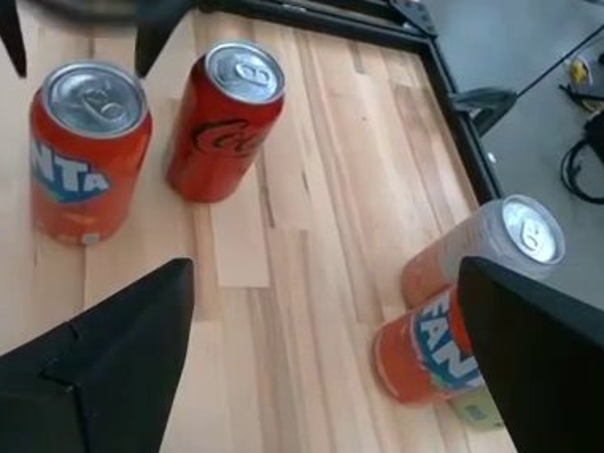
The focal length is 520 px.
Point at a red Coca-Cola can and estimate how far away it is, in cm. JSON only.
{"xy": [224, 121], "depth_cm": 32.8}
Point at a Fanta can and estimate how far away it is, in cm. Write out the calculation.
Position in the image: (89, 151)
Endpoints: (30, 152), (145, 152)
Span in the image = 145 − 30 = 115 px
True span ≈ 6.2 cm
Distance = focal length × true span ÷ span in the image = 520 × 6.2 ÷ 115 = 28.0 cm
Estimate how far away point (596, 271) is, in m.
1.871
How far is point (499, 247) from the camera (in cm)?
35.3
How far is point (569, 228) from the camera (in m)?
1.945
